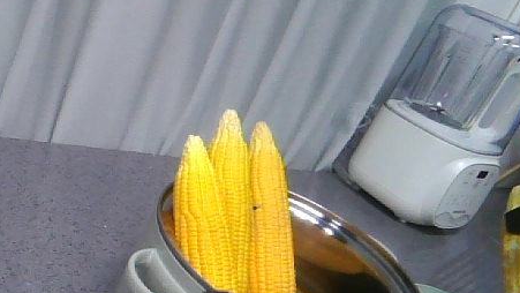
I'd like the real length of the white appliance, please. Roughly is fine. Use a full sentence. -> The true length of the white appliance, not its pixel size, is 36 cm.
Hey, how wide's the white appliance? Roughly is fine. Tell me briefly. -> Measured across, the white appliance comes to 21 cm.
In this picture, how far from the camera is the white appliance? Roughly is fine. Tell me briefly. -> The camera depth at the white appliance is 95 cm.
